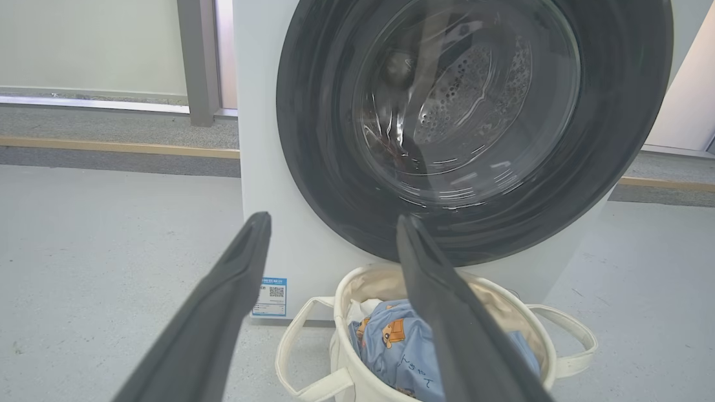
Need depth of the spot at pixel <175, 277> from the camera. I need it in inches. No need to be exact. About 26 inches from the camera.
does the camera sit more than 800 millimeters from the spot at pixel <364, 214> no
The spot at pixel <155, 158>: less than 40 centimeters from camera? no
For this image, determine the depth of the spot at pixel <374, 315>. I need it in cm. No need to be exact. Close to 48 centimeters.
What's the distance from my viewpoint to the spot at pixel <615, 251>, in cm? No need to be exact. It's 96 centimeters away.
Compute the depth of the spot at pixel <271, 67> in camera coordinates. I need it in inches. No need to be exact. Its depth is about 14 inches.
